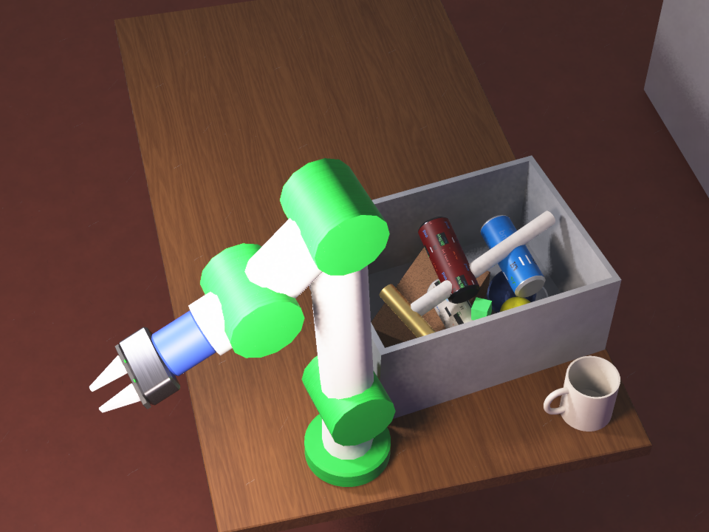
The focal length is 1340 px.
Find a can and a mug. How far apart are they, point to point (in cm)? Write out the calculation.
Can: at (448, 258), depth ≈ 208.0 cm
Mug: at (590, 384), depth ≈ 210.9 cm
Offset across the image ≈ 30.0 cm
Depth offset = 210.9 - 208.0 = 2.9 cm
Total distance = √(offset across the image² + depth offset²) = √(30.0² + 2.9²) = 30.1 cm
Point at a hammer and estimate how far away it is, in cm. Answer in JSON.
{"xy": [445, 287], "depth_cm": 206.4}
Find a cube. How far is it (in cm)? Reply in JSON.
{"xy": [481, 308], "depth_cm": 206.3}
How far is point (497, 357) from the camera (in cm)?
207.4
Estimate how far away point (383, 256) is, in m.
2.260
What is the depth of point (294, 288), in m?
1.655
